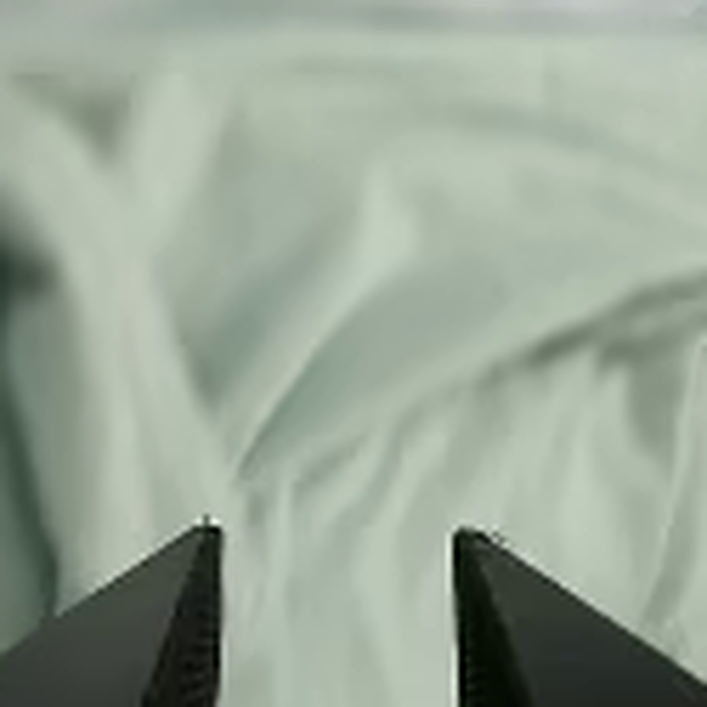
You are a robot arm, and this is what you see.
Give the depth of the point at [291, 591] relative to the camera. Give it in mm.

I'd estimate 398 millimetres.

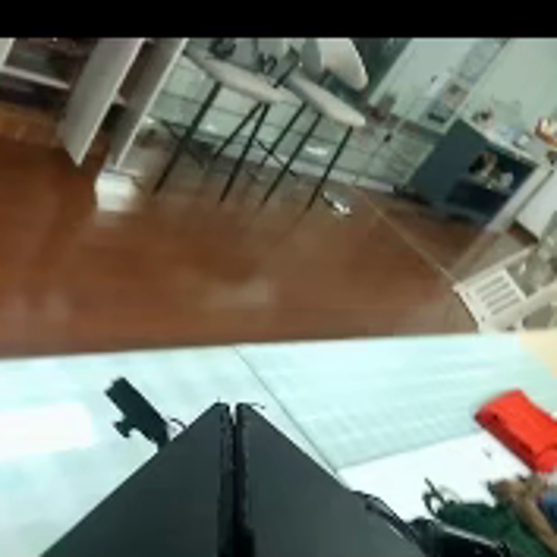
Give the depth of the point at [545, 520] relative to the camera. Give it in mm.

I'd estimate 1241 millimetres.

